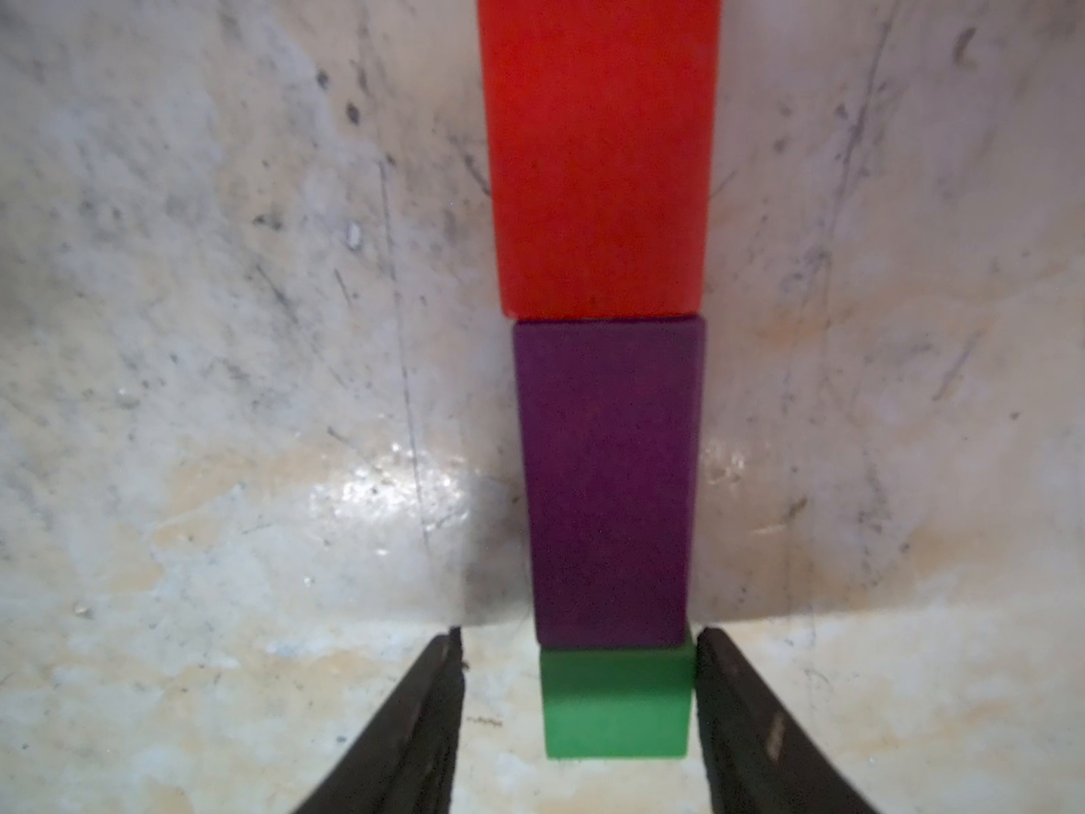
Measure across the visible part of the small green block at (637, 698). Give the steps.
Real size ≈ 3.0 cm
Endpoints: (543, 704), (692, 695)
Size in the image = √((692 − 543)² + (704 − 695)²) = 149 px
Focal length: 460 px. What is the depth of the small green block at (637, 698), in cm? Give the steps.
Distance = focal length × real size / size in the image = 460 × 3.0 / 149 = 9.3 cm
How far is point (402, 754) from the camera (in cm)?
6.6
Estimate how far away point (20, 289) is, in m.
0.083
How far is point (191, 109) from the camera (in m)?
0.074
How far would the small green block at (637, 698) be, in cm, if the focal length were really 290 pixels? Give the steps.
Distance = focal length × real size / size in the image = 290 × 3.0 / 149 = 5.8 cm
